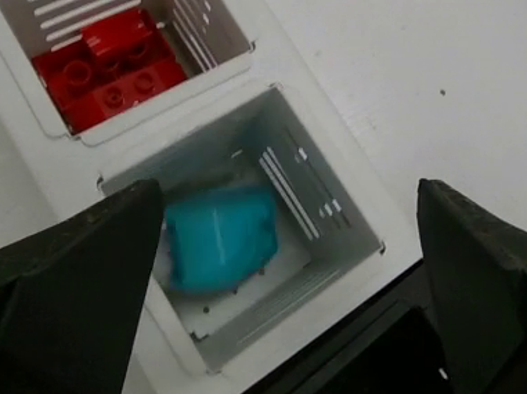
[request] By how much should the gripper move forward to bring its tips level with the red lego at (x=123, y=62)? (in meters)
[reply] ~0.124m.
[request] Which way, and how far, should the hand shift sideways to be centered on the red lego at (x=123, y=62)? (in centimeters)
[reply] 8.9cm to the left.
